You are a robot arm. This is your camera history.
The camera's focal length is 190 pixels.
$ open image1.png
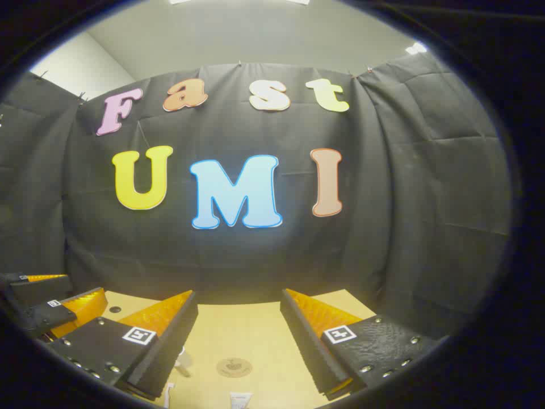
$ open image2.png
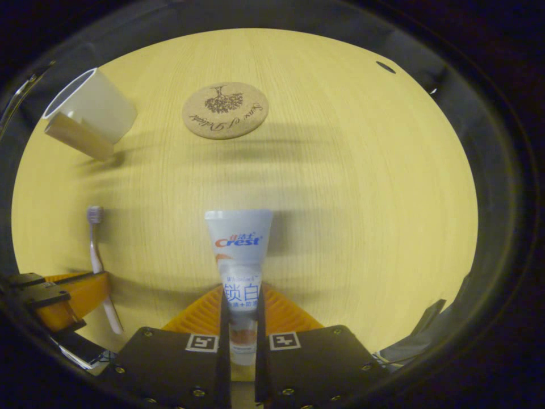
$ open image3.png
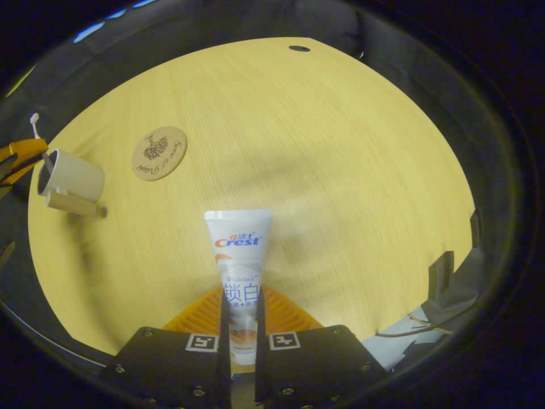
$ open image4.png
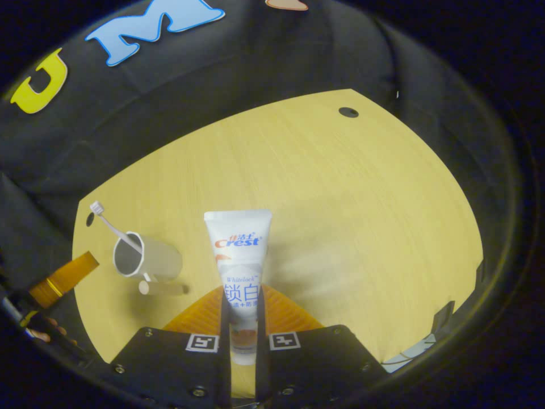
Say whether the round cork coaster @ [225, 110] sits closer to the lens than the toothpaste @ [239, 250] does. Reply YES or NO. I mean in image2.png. NO
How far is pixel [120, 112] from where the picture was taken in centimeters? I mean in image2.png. The camera is 12.0 cm from pixel [120, 112].
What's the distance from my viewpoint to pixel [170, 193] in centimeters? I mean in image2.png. About 14.9 cm from the camera.
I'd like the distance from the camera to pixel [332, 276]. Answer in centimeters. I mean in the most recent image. I'd estimate 24.6 cm.
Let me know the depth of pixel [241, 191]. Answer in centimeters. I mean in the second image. About 15.6 cm from the camera.
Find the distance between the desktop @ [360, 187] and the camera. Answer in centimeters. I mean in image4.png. 30.8 cm, roughly.
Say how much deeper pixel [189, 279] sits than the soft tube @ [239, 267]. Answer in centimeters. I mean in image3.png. Looks like 6.1 cm.
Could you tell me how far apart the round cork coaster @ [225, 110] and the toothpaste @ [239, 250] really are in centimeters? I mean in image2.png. 15.8 cm
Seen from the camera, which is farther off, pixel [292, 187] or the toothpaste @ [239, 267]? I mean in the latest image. Pixel [292, 187], by depth.
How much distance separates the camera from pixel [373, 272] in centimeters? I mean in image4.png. Its depth is about 23.6 cm.
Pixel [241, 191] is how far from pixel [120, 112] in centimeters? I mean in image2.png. Close to 17.3 cm.
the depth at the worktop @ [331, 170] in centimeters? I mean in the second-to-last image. It's about 20.5 cm away.
